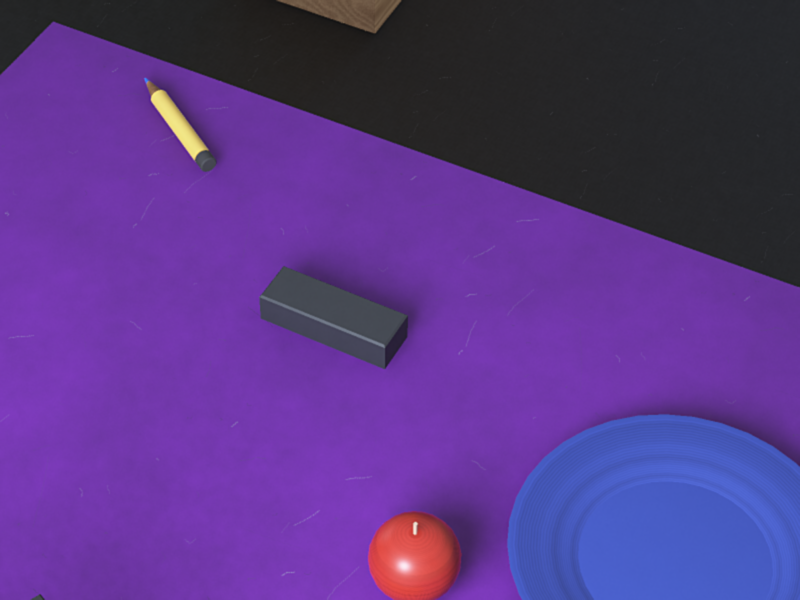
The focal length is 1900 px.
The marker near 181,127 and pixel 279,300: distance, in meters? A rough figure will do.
around 0.2 meters
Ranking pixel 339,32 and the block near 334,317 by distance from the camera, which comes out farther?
pixel 339,32
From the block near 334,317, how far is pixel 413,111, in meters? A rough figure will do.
around 1.4 meters
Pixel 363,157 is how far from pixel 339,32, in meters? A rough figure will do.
around 1.3 meters
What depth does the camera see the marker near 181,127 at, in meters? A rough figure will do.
around 1.5 meters
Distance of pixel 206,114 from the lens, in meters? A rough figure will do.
around 1.6 meters
